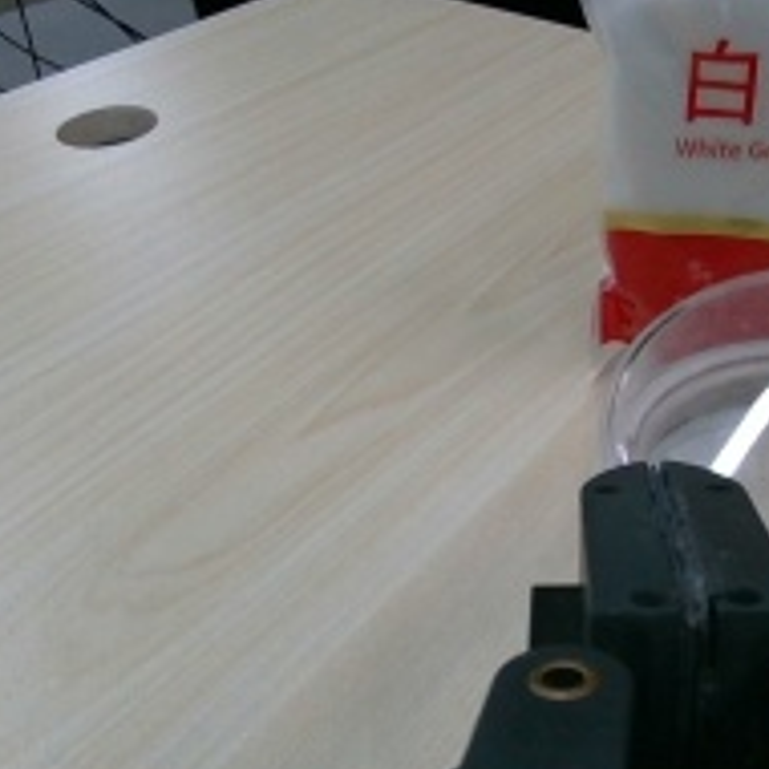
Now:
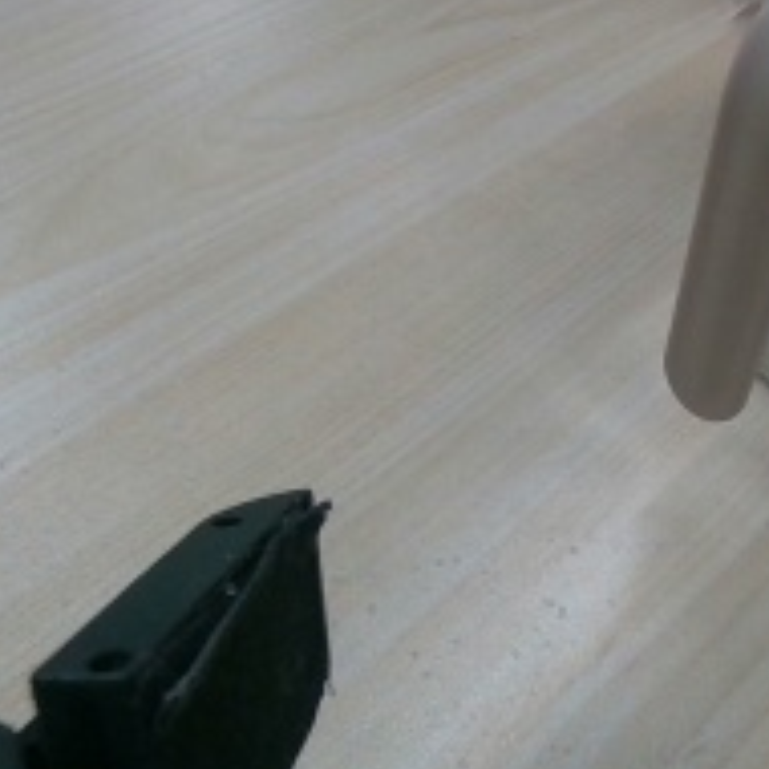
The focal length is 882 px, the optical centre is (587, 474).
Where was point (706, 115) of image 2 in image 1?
[574, 507]
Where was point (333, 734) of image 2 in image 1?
out of view
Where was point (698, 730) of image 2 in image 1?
out of view
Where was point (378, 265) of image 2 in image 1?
[262, 751]
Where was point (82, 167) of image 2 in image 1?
out of view
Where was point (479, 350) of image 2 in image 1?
out of view
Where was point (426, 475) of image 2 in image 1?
out of view
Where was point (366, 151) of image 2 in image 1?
[248, 601]
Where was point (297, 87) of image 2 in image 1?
[179, 525]
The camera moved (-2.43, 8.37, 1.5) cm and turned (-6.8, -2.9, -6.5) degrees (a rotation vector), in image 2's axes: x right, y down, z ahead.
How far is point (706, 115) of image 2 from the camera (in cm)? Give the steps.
In image 1: (574, 507)
Lens distortion: small
Without the rotation = (574, 507) rotated by (6.8, 2.9, 6.5) degrees = (621, 403)
Disparity in y = 403 - 115 = 288 px
Pixels from centre = 403 - 474 = -71 px
Depth = (focal length * move down - pixels from centre * move ahead) / disparity = (882 * 8.37 - (-71) * 1.5) / 288 = (7382.34 - (-106.5)) / 288 = 7488.84 / 288 = 26.0 cm
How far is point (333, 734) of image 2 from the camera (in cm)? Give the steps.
In image 1: out of view, so can't triangulate
Depth: about 14.3 cm
